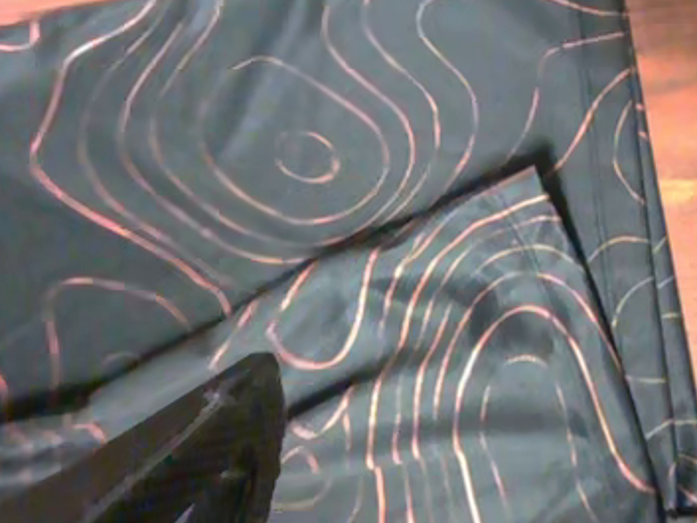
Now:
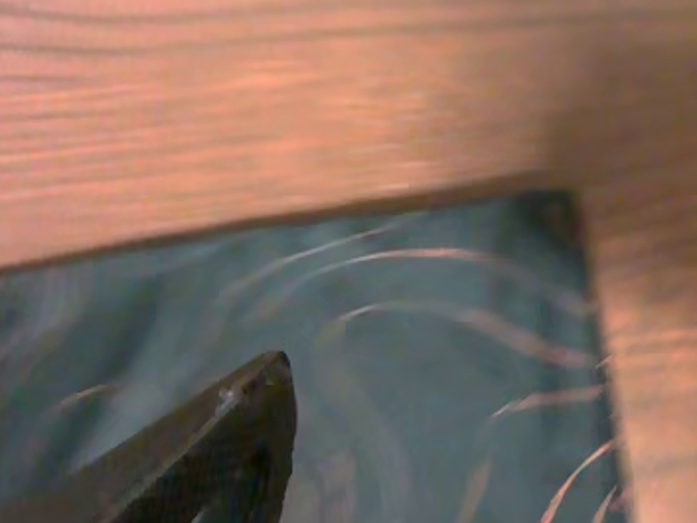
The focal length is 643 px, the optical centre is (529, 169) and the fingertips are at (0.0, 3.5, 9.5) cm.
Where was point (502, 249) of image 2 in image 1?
out of view
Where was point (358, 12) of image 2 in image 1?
out of view
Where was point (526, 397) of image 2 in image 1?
[564, 44]
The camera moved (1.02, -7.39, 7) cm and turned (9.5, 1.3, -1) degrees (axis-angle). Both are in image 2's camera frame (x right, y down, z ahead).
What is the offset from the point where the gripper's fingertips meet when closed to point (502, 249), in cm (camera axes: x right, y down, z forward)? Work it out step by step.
Match in image 1: out of view, so can't triangulate
Depth ≈ 19.9 cm
Right of the camera = (x - centre x) · depth / focal length = (502 - 529) · 19.9 / 643 = -0.8 cm
Down from the camera = (y - centre y) · depth / focal length = (249 - 169) · 19.9 / 643 = 2.5 cm
Offset = (right, down, depth) - fingertips = (-0.8, 2.5, 19.9) - (0.0, 3.5, 9.5) = (-0.8, -1.0, 10.4) cm
Between the fingers? no
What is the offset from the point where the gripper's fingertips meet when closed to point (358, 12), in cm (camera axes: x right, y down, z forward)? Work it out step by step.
Match in image 1: out of view, so can't triangulate
Depth ≈ 22.0 cm
Right of the camera = (x - centre x) · depth / focal length = (358 - 529) · 22.0 / 643 = -5.9 cm
Down from the camera = (y - centre y) · depth / focal length = (12 - 169) · 22.0 / 643 = -5.4 cm
Offset = (right, down, depth) - fingertips = (-5.9, -5.4, 22.0) - (0.0, 3.5, 9.5) = (-5.9, -8.9, 12.5) cm
Between the fingers? no
